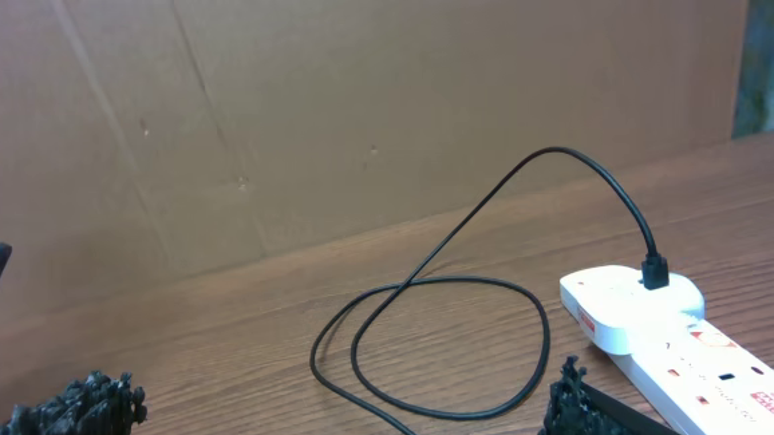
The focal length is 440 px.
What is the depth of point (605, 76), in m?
0.551
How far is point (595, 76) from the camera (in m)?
0.551
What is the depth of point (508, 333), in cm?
36.5
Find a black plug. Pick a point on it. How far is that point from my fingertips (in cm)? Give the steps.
Where the fingertips would meet: at (341, 399), depth ≈ 9.5 cm
Black plug: at (656, 269), depth ≈ 31.2 cm
Ahead = object depth - fingertip depth = 31.2 - 9.5 = 21.7 cm
Right of the fingertips ≈ 22.8 cm
Down from the fingertips ≈ -1.3 cm
Distance = √(ahead² + right² + down²) = √(21.7² + 22.8² + (-1.3)²) = 31.5 cm
